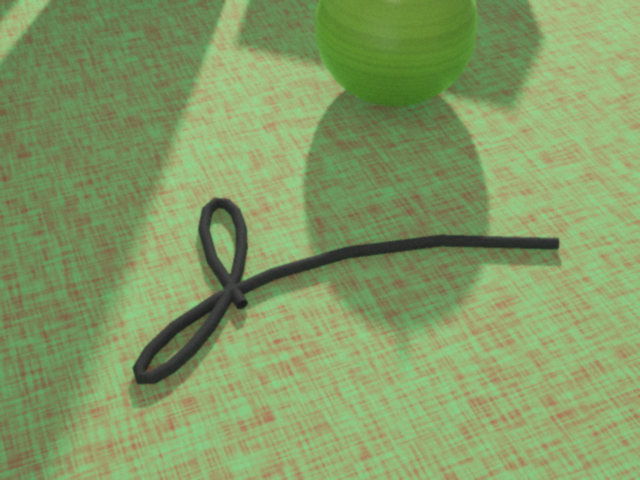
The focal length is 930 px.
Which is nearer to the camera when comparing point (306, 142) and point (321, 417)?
point (321, 417)

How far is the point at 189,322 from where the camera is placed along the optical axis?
1.056 ft

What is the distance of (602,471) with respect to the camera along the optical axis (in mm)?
284

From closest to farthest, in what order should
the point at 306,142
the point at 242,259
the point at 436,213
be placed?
the point at 242,259 → the point at 436,213 → the point at 306,142

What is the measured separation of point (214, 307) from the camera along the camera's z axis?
1.070ft

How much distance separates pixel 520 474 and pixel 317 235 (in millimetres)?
123

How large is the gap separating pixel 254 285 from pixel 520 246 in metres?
0.10

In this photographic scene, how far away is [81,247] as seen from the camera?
353mm

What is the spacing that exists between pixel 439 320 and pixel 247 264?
7.5 cm

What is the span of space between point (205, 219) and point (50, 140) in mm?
91

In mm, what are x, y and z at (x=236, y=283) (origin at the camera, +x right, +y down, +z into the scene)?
(-30, 16, 335)

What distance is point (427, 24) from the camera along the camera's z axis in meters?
0.38

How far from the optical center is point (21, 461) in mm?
283

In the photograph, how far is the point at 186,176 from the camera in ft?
1.26

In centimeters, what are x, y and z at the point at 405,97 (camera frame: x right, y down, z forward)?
(3.7, -6.2, 40.1)

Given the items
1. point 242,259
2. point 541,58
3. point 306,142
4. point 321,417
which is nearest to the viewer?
point 321,417

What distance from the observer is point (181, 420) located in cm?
29.5

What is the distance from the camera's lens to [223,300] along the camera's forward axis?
1.075 feet

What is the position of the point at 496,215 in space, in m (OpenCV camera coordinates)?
(0.071, -0.010, 0.371)

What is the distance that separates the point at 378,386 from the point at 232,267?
7.3 centimetres

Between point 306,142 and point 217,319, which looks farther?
point 306,142

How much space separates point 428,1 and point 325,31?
0.05m
